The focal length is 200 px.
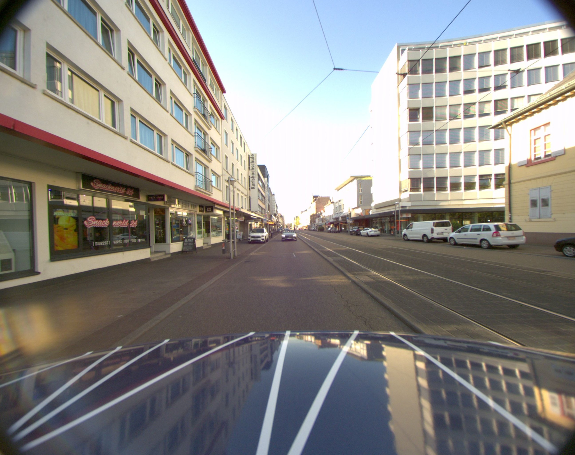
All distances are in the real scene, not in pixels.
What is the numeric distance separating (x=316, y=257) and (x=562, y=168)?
15700 millimetres

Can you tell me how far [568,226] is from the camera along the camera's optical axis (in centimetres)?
1185

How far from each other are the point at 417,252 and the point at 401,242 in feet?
31.9

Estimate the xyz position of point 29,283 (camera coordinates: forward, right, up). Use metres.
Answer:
(5.12, -6.58, -1.36)

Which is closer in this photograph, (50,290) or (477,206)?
(50,290)

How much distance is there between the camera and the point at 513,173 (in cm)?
1474

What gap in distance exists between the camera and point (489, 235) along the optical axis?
12.3 meters

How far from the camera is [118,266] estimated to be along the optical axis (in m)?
7.82

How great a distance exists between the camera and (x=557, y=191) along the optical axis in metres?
12.3

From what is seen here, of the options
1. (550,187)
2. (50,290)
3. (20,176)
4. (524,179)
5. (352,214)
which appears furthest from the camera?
(352,214)

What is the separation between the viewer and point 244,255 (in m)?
12.8

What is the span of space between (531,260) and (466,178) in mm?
23487

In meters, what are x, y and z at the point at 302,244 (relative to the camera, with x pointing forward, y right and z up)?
(20.38, 1.41, -1.43)

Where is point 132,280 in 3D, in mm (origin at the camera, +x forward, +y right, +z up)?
(6758, -5217, -1705)

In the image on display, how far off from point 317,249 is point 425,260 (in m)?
6.68

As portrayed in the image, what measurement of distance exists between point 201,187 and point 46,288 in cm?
1035

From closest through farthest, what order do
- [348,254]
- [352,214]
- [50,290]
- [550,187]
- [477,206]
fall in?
[50,290]
[348,254]
[550,187]
[477,206]
[352,214]

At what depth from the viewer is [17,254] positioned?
17.4 feet

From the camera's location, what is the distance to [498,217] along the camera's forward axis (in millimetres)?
29861

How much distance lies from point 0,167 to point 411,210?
3132 centimetres

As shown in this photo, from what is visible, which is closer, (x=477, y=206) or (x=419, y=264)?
(x=419, y=264)

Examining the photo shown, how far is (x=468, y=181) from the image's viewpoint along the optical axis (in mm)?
27224

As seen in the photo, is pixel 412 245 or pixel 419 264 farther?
pixel 412 245
